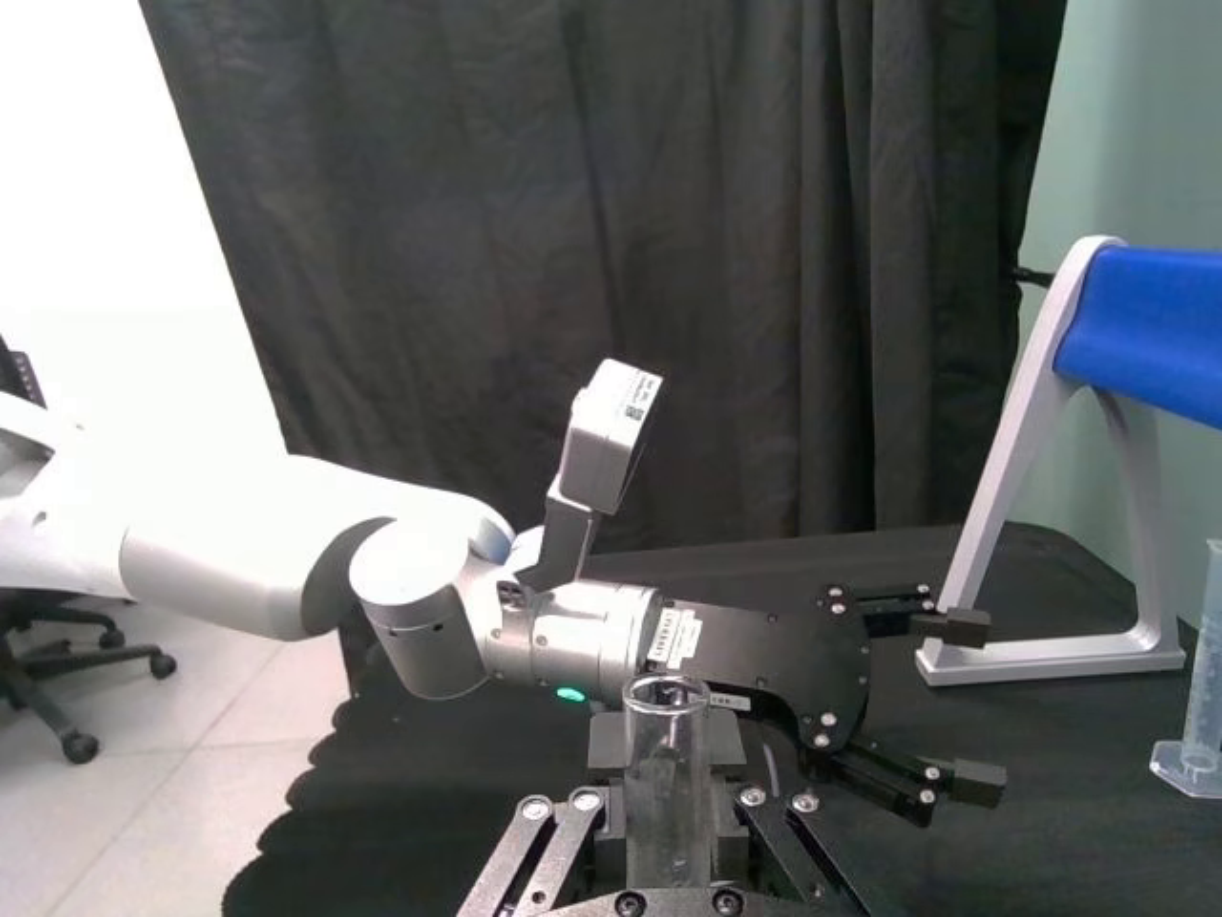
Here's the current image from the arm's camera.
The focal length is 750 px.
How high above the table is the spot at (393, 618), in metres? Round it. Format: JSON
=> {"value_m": 0.15}
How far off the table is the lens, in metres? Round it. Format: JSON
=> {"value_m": 0.31}
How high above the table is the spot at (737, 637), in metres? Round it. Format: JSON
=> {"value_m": 0.13}
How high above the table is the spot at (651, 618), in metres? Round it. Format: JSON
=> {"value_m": 0.14}
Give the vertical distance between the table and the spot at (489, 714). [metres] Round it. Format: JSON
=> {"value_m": 0.00}
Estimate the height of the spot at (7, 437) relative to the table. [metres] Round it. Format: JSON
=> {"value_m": 0.23}
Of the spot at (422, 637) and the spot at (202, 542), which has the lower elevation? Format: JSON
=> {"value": "spot at (422, 637)"}
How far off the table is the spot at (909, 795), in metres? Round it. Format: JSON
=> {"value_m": 0.10}
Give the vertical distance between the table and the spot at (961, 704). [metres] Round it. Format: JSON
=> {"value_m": 0.00}
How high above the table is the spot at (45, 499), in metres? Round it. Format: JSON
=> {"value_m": 0.20}
